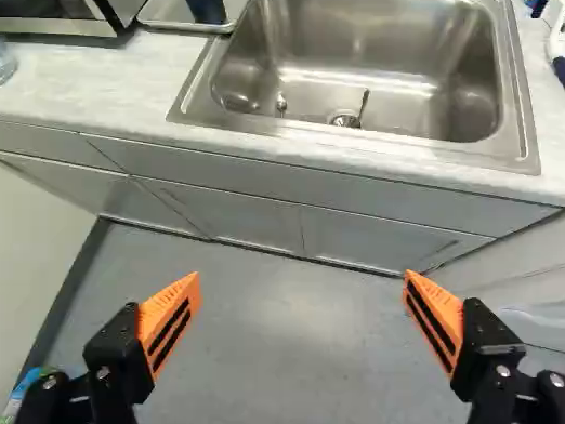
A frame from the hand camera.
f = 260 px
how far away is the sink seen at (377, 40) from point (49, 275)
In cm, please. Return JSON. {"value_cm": 148.2}
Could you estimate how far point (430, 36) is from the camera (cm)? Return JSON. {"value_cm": 61.1}
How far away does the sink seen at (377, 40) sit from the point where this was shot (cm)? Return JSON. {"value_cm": 65.8}
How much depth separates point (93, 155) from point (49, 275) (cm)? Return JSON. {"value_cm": 51.1}
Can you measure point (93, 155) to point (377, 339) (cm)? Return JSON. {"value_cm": 111.9}
